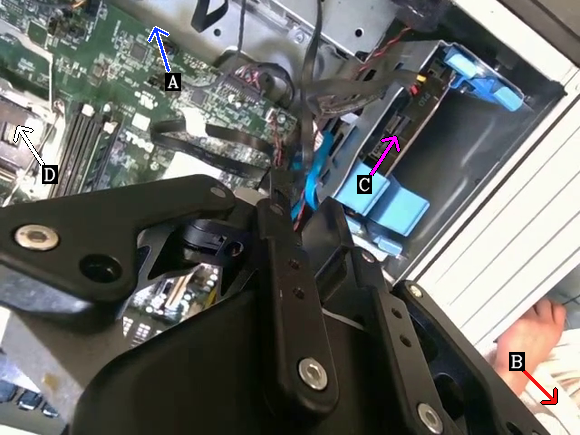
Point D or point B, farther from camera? Looking at point D and point B, the one further back is point B.
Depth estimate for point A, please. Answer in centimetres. By my estimate, point A is 29.4 centimeters from the camera.
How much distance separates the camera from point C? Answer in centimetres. Point C sits 20.3 centimeters from the camera.
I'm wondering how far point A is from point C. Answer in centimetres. Point C and point A are 22.3 centimeters apart.
